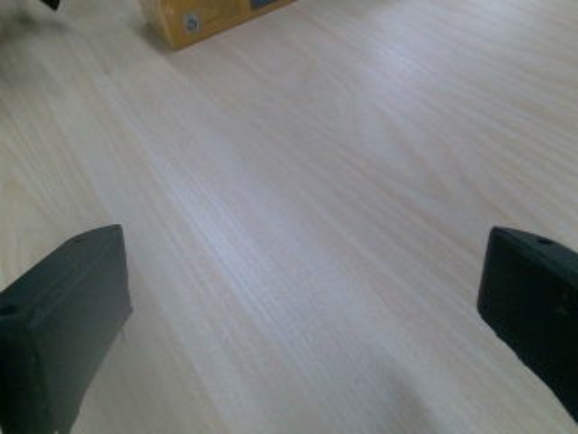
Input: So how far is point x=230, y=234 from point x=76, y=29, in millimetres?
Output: 230 mm.
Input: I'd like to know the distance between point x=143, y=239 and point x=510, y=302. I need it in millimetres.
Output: 146 mm.
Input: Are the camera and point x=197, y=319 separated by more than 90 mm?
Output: Yes.
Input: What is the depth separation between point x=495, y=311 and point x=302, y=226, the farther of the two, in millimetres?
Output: 82 mm.
